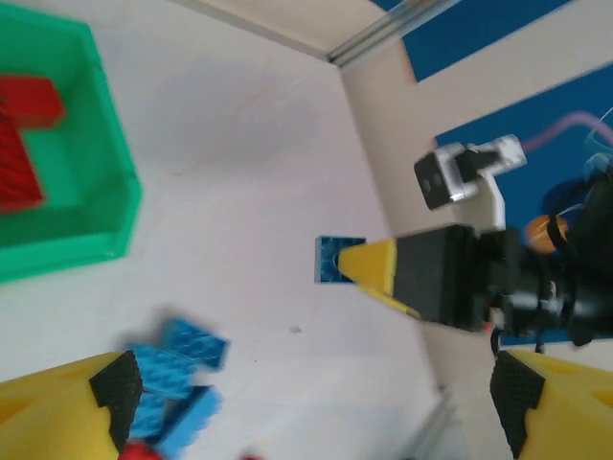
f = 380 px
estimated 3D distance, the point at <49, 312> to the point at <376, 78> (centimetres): 70.0
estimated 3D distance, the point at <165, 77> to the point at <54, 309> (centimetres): 27.8
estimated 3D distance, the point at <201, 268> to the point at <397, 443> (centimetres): 43.2
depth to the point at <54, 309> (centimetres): 29.2
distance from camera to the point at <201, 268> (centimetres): 40.3
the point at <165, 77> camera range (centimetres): 43.1
